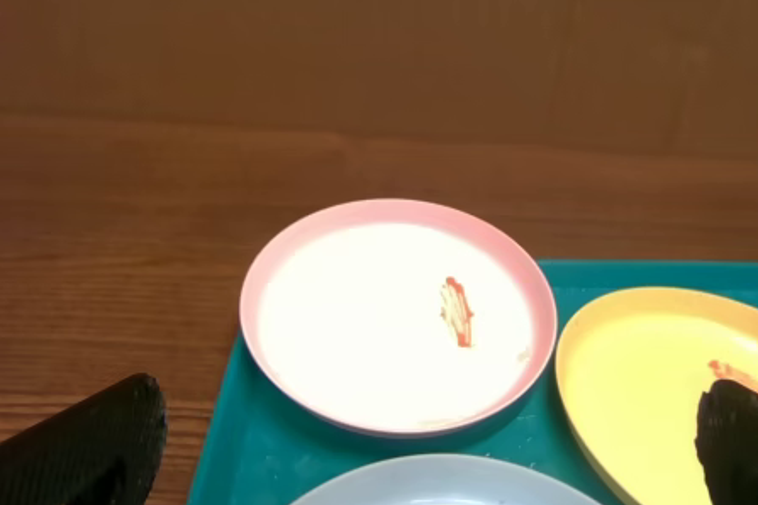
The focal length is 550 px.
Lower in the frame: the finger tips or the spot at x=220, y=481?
the spot at x=220, y=481

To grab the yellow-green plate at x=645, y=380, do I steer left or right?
right

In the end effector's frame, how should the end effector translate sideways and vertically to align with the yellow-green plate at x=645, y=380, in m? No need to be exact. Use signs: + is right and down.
(0.12, 0.16)

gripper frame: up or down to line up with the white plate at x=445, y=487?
down

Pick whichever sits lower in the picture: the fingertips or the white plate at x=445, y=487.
the white plate at x=445, y=487

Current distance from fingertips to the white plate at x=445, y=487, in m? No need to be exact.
0.17

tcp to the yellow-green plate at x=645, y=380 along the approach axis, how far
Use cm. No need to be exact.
17

